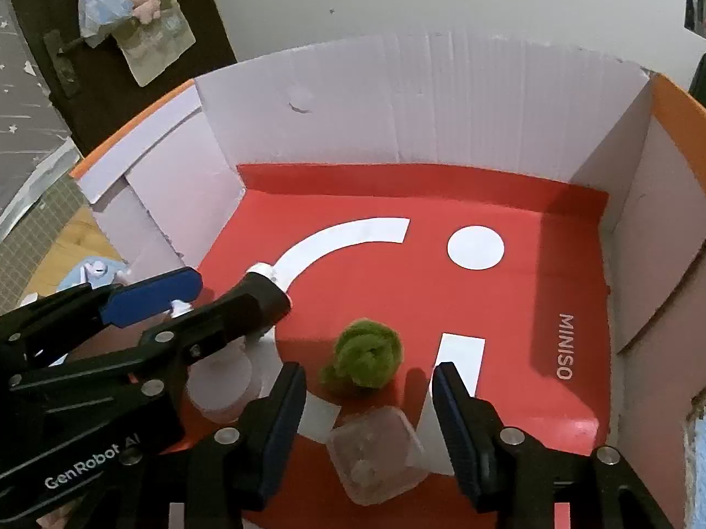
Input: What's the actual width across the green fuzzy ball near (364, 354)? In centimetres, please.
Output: 2.7 centimetres.
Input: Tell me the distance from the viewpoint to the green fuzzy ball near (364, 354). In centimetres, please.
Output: 12.7 centimetres.
